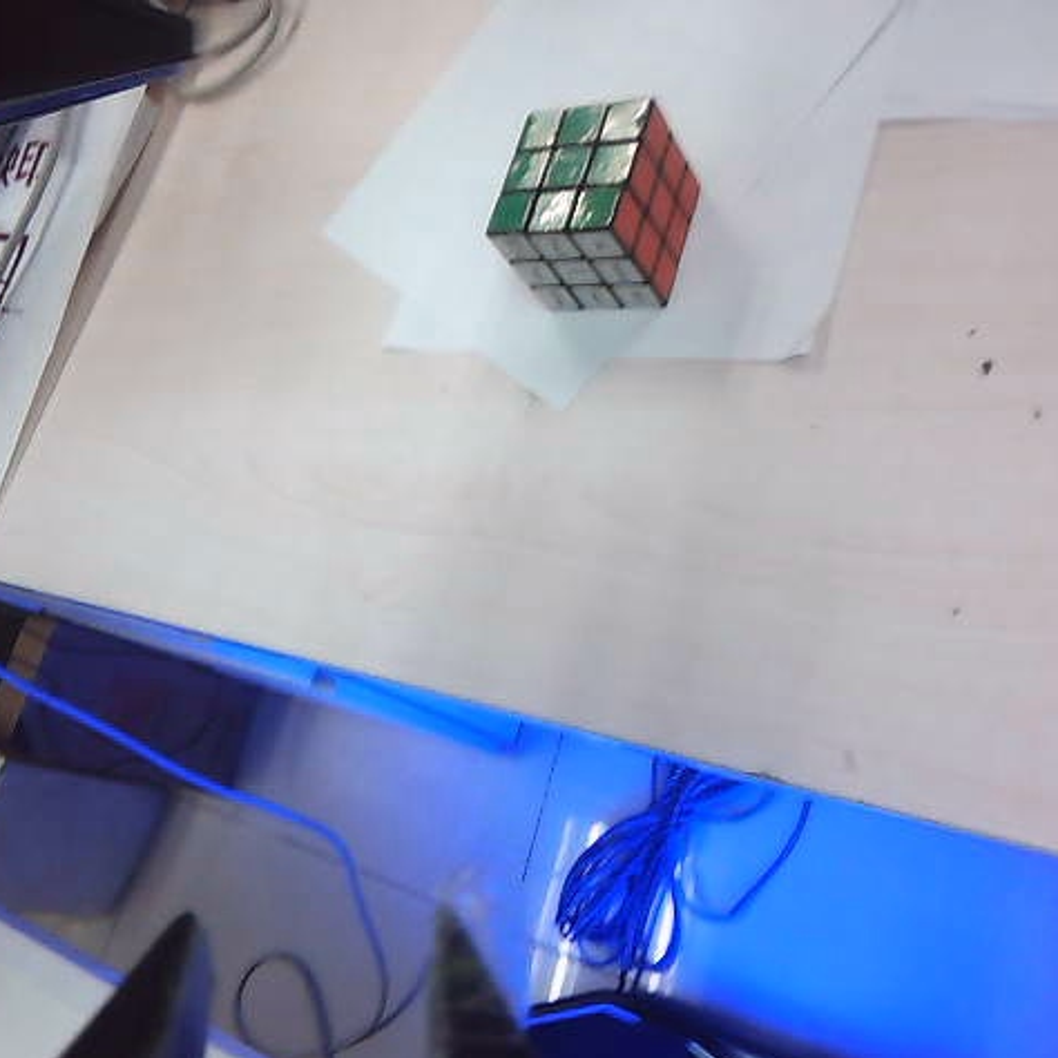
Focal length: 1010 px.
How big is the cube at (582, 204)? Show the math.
Actual size ≈ 8.5 cm
Edges: (493, 207), (696, 201)
Apparent size = √((696 - 493)² + (207 - 201)²) = 203 px
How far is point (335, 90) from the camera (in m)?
0.605
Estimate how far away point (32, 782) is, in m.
1.358
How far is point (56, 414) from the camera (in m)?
0.647
